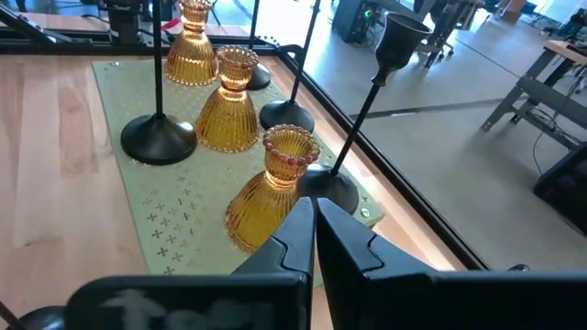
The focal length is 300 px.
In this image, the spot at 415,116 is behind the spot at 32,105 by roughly 213.4 centimetres.
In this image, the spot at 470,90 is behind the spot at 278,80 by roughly 263.1 centimetres.
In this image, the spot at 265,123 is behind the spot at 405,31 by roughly 16.9 centimetres.
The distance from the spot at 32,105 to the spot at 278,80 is 46.9 centimetres.
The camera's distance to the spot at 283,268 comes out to 6.0 centimetres.
